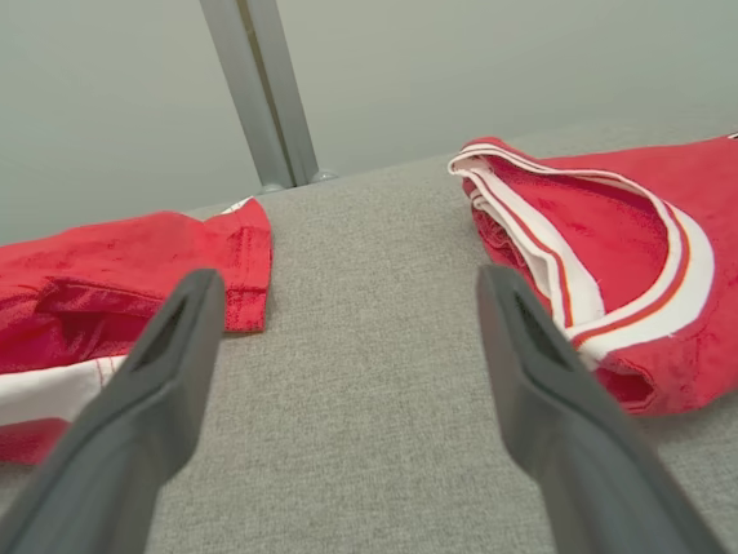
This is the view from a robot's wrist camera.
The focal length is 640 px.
line length the metal post at (221, 3) to the spot at (235, 415)	53.3 cm
d(the spot at (360, 381), the spot at (461, 61))	54.0 cm
the spot at (235, 415) distance from lens	27.5 cm
farther item, the spot at (427, 553) vs the spot at (461, 61)	the spot at (461, 61)
